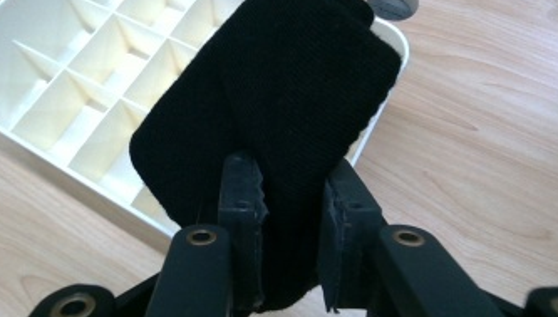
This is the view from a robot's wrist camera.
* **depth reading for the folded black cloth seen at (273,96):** 0.094 m
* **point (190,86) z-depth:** 0.102 m
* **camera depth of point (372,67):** 0.088 m
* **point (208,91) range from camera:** 0.101 m
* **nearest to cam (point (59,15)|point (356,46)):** Point (356,46)
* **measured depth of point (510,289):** 0.274 m
